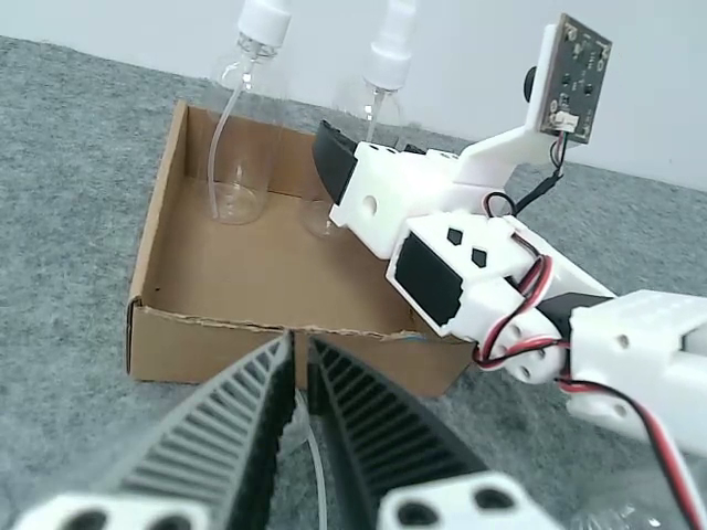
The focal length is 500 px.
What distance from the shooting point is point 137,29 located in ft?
1.404

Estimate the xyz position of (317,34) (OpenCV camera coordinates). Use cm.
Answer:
(-3.1, -20.9, 44.5)

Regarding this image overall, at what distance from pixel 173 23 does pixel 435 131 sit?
0.903 ft

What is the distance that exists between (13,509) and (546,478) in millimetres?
231

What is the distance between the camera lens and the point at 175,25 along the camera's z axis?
42.7 cm

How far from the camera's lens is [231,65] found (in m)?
0.279

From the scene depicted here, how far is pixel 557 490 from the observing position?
9.55 inches

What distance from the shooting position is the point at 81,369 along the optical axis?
0.230 m

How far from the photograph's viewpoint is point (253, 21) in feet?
0.859

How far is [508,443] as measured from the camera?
25.1cm

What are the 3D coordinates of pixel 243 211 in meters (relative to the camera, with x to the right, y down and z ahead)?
(-0.074, -0.039, 0.335)

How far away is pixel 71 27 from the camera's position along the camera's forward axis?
0.422 meters

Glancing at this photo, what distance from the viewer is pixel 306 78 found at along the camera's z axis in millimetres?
477

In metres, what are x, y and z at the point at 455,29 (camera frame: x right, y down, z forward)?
(0.096, -0.223, 0.464)

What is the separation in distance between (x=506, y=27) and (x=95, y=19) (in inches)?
14.37
